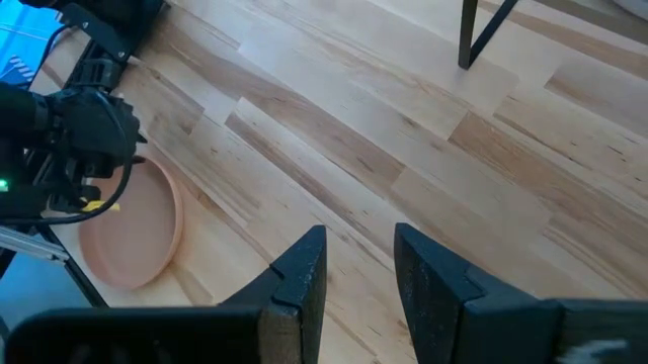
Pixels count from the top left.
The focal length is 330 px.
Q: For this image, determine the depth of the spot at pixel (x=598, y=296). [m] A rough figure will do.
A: 0.28 m
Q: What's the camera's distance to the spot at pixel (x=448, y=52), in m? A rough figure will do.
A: 0.35 m
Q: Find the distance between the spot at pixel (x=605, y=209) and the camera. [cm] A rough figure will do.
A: 29 cm
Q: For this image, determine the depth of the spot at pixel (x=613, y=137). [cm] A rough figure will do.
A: 29 cm
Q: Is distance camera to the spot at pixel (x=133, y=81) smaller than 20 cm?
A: no
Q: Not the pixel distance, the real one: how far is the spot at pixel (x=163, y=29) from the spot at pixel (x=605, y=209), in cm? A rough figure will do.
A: 60 cm
